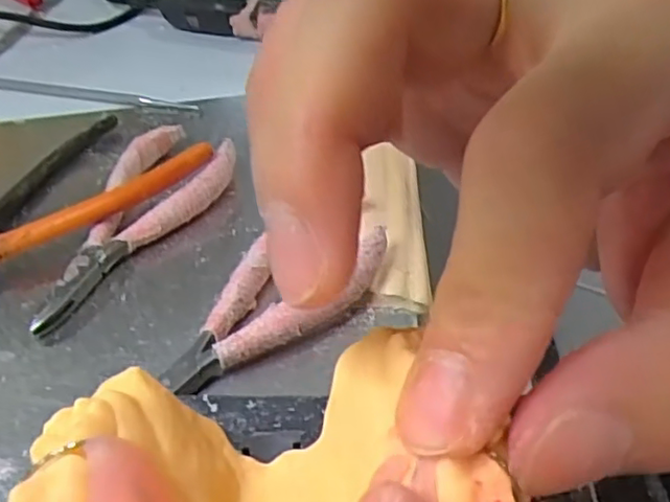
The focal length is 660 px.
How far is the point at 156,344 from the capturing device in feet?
0.838

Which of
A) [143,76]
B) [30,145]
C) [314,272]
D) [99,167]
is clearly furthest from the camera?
[143,76]

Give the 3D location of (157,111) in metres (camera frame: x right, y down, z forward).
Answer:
(-0.101, -0.079, 0.373)

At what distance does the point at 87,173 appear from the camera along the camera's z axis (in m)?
0.331

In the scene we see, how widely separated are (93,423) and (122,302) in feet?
0.608

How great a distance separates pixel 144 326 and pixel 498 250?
202mm

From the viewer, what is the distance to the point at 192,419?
105 mm

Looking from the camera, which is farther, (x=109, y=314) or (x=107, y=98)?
(x=107, y=98)

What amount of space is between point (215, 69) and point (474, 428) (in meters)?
0.377

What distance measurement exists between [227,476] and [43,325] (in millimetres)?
182

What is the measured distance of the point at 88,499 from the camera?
0.084 metres

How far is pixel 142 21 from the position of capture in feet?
1.442

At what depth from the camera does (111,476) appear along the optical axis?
3.41 inches

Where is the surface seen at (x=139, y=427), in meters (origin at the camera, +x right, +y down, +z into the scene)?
(-0.029, 0.026, 0.097)

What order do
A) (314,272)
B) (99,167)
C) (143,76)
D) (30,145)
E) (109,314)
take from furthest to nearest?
(143,76) → (30,145) → (99,167) → (109,314) → (314,272)

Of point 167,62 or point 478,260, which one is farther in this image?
point 167,62

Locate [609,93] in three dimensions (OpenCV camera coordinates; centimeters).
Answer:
(3.7, -2.1, 8.8)

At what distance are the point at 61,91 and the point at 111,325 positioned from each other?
0.618 ft

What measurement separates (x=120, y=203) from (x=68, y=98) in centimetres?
13.6

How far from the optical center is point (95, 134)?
348mm

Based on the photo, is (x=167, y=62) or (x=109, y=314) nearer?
(x=109, y=314)

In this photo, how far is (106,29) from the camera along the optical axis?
436mm

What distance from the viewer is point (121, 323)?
0.263 metres
